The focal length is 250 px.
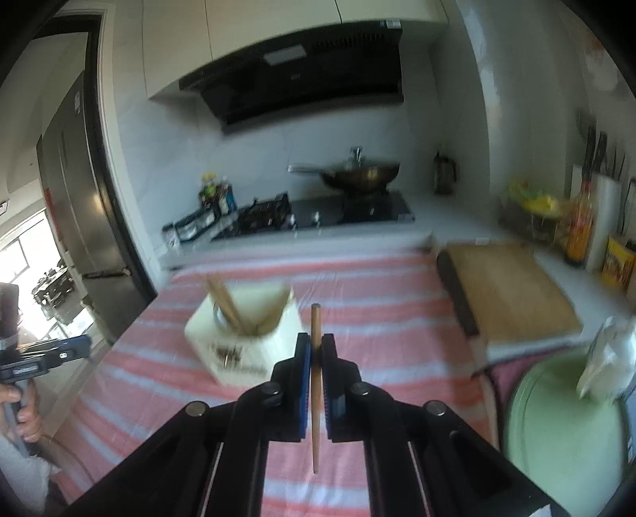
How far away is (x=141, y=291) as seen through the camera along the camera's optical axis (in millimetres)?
943

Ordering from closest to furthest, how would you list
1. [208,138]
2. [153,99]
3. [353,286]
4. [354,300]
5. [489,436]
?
[489,436] < [354,300] < [353,286] < [153,99] < [208,138]

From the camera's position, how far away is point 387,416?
0.061 m

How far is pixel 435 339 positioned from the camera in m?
0.373

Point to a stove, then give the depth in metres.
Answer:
(313, 214), 0.831 metres

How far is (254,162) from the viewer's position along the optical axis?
3.874 feet

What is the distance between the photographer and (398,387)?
32.1cm

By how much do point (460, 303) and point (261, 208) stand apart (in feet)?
2.816

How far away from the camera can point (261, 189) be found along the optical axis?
49.35 inches

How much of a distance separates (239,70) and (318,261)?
0.857 meters

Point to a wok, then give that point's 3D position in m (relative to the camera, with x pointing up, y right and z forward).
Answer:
(357, 175), at (0.334, 0.146, 0.766)

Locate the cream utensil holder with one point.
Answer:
(242, 338)

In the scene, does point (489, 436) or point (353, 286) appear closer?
point (489, 436)

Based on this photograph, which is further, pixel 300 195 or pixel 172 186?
pixel 300 195

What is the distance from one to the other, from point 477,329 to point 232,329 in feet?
1.306

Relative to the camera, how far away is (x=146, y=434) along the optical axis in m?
0.283

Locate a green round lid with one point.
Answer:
(564,414)

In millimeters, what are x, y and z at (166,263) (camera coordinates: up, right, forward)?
(47, -623, 894)

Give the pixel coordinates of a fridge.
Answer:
(80, 222)

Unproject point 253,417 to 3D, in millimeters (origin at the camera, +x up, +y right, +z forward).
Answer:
(-42, -18, 61)

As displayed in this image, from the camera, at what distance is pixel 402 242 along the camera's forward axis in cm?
65.2

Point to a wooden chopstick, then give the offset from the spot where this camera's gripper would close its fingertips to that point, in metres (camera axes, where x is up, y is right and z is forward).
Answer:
[315, 318], offset (0.013, 0.000, 0.001)

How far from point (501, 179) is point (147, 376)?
1.095 m
